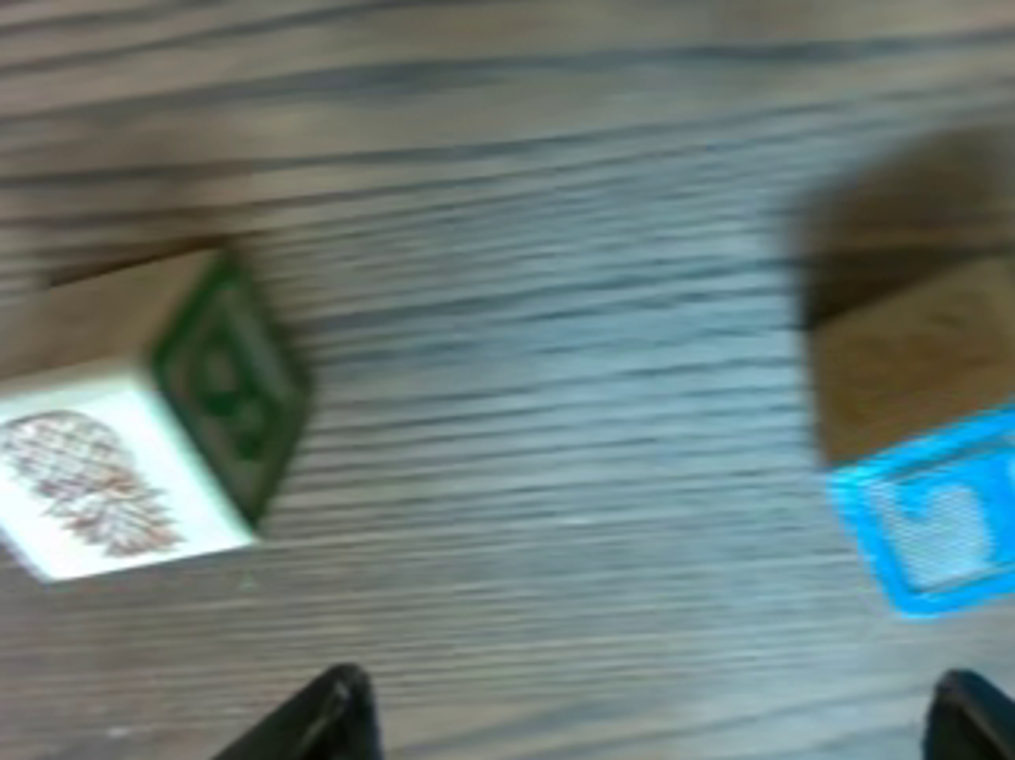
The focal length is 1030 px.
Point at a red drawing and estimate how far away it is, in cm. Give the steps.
Position in the image: (64, 452)
Endpoints: (32, 416), (153, 553)
Apparent size = √((153 - 32)² + (553 - 416)²) = 183 px
Actual size ≈ 2.3 cm
Depth = focal length × actual size / apparent size = 1030 × 2.3 / 183 = 12.9 cm
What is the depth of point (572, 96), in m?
0.127
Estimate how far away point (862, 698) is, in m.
0.192
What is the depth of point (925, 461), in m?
0.120
